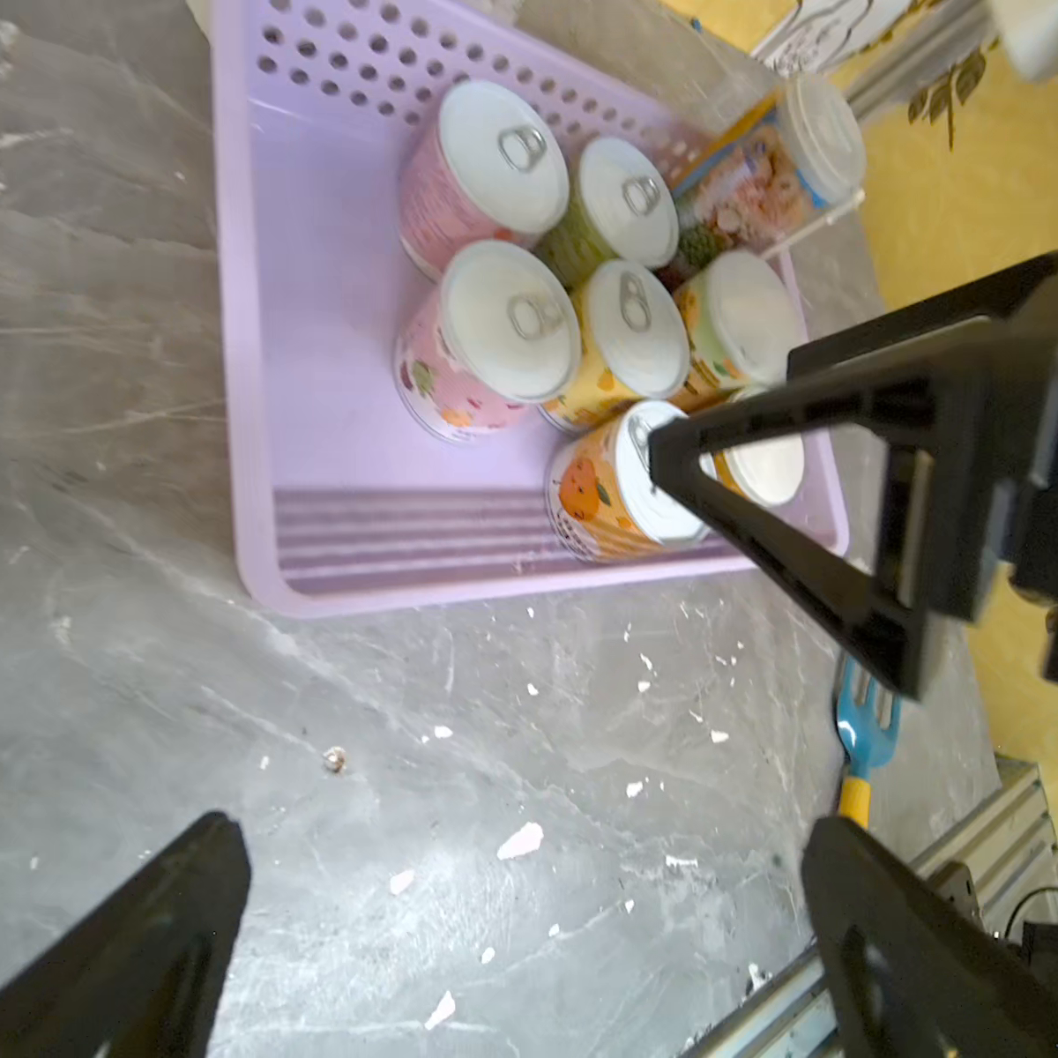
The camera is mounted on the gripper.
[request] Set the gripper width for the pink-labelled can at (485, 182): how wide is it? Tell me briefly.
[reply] The width across the pink-labelled can at (485, 182) works out to 89mm.
